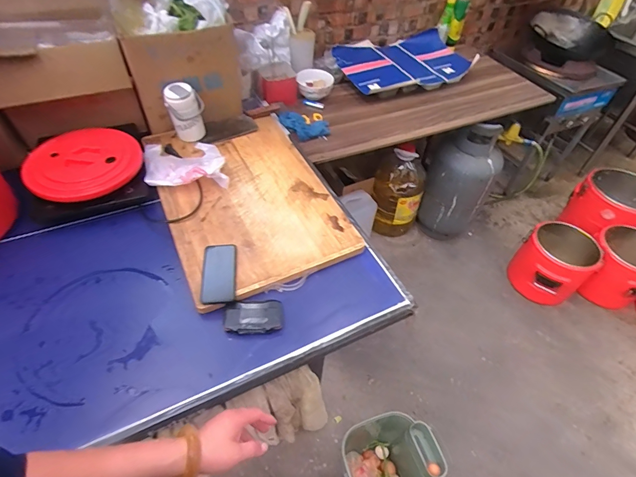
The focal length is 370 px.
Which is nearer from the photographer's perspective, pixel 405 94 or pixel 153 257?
pixel 153 257

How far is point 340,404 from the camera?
1.43 m

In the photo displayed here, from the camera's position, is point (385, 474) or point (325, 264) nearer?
point (325, 264)

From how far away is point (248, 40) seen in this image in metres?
1.38

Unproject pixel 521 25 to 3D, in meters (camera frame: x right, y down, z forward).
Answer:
(1.145, -1.197, 2.065)

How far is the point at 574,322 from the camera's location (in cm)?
172.0

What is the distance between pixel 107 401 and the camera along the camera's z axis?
2.334ft

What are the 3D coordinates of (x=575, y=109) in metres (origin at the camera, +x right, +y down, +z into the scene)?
(1.347, -0.674, 1.922)

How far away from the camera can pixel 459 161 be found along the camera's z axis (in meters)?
1.63

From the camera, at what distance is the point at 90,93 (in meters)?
1.07

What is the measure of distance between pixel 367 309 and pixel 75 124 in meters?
1.04

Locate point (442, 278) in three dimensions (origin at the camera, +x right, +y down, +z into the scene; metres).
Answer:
(0.636, 0.206, 1.878)

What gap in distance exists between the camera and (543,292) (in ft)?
5.44

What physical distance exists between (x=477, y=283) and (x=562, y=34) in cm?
145.6

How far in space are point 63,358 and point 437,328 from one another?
1.47m

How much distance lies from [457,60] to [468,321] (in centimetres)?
122.6

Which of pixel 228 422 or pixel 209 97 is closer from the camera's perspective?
pixel 228 422

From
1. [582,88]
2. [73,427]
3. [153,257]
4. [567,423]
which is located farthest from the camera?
[582,88]

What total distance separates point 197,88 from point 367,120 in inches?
24.90

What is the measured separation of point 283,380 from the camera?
1040mm

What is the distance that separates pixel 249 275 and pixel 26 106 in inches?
31.54

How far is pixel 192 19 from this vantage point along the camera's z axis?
105.1 cm

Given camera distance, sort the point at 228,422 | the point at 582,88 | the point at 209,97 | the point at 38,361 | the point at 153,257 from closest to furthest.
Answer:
the point at 228,422 → the point at 38,361 → the point at 153,257 → the point at 209,97 → the point at 582,88
